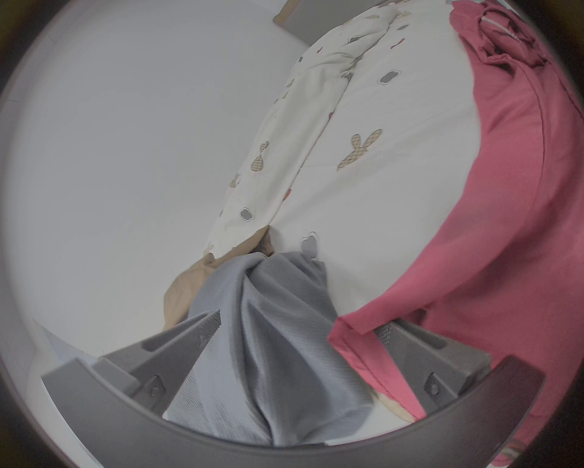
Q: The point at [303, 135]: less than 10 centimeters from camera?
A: No
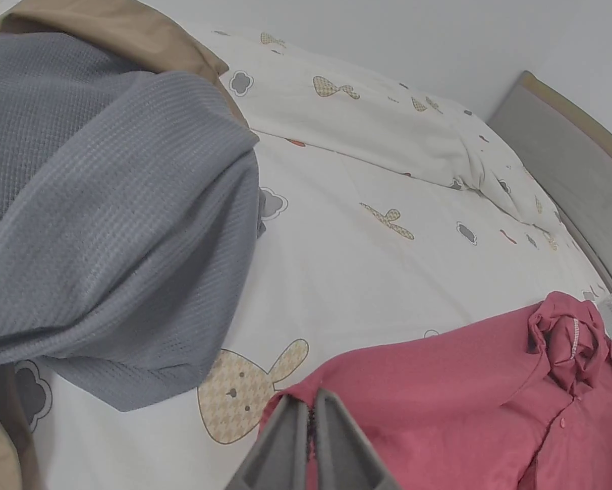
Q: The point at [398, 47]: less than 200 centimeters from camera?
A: Yes
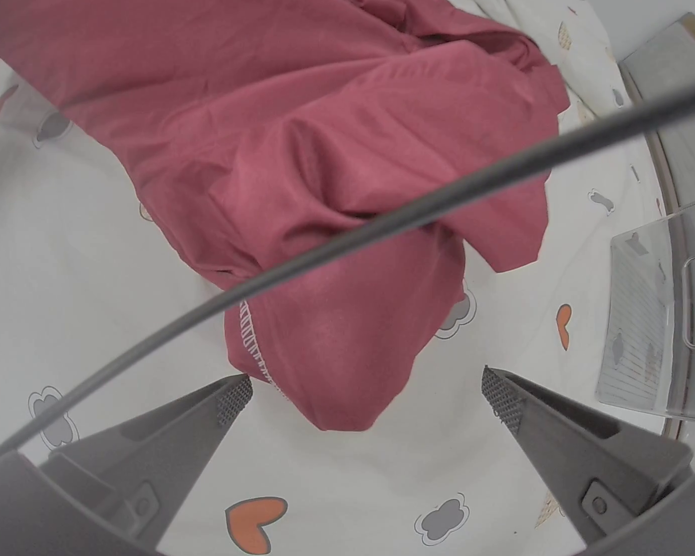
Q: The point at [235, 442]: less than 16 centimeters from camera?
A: Yes
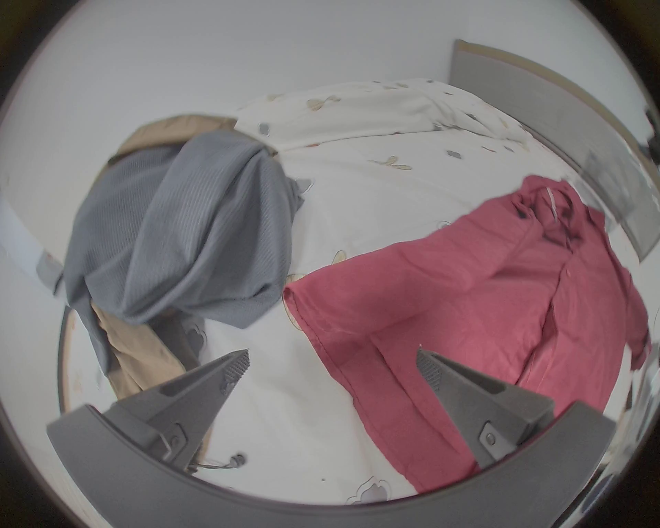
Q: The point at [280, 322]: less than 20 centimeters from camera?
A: Yes
